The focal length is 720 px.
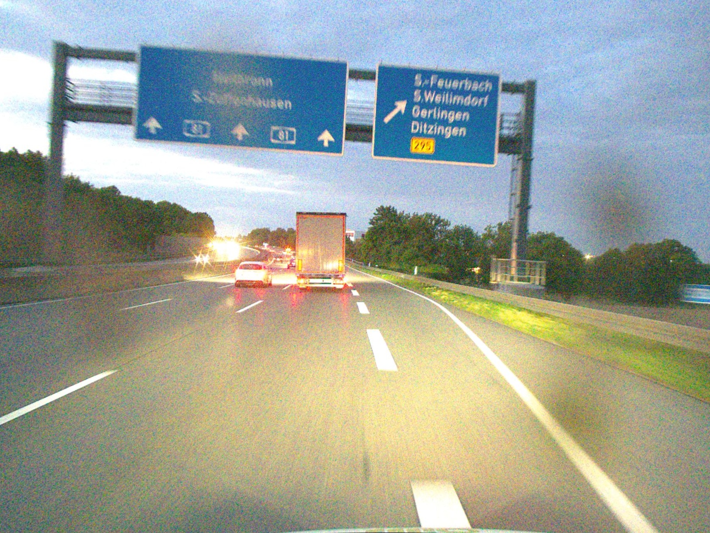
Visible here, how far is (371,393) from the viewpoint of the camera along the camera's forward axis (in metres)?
8.43

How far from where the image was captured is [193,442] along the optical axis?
6.14m

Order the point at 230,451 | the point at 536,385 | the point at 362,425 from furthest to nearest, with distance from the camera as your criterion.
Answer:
1. the point at 536,385
2. the point at 362,425
3. the point at 230,451

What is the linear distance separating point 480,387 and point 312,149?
23811mm

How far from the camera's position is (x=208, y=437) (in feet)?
20.8

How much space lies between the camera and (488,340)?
14.6 meters

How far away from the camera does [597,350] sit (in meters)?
12.6

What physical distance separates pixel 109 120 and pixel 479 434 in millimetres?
28567

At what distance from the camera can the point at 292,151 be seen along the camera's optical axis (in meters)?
31.6

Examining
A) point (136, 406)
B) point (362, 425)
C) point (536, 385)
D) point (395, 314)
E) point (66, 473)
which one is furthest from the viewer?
point (395, 314)

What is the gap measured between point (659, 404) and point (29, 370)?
8143 millimetres

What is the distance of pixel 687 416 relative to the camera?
733 cm

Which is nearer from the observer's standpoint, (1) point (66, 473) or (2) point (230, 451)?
(1) point (66, 473)

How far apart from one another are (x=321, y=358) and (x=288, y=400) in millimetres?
3616

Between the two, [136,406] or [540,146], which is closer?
[136,406]

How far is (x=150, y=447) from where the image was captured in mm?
5964

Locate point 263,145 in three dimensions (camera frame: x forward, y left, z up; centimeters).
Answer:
(3159, 399, 504)

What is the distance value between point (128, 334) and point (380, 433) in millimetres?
9767

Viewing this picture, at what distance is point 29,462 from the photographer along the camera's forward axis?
5559mm

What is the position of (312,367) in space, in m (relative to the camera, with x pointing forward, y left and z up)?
(10.52, 0.62, -1.41)

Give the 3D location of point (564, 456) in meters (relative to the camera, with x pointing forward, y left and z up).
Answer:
(5.72, -1.69, -1.46)

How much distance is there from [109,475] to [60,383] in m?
4.14

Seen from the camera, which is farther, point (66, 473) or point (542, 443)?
point (542, 443)
